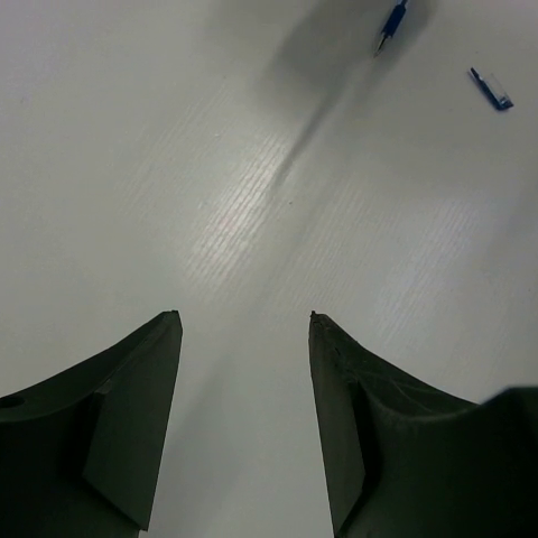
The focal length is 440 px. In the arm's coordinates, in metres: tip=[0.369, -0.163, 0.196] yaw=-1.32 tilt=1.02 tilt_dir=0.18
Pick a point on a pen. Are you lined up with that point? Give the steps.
Pen: pixel (395, 19)
Spot straight below the gripper: (221, 330)
Gap right in the picture ≈ 0.148 m
Gap up in the picture ≈ 0.266 m
Picture right, in the arm's axes = (cos(yaw), sin(yaw)) = (cos(-1.32), sin(-1.32)) = (0.248, -0.969)
Picture up, in the arm's axes = (-sin(yaw), cos(yaw)) = (0.969, 0.248)
Move = gap right × picture right + gap up × picture up = 0.148 × (0.248, -0.969) + 0.266 × (0.969, 0.248) = (0.294, -0.077) m
Target = tip + move = (0.369, -0.163) + (0.294, -0.077) = (0.663, -0.240) m
Length of the move = √(0.294² + (-0.077)²) = 0.304 m
Lined up (within 0.02 m)? 0.304 ≥ 0.02, so no
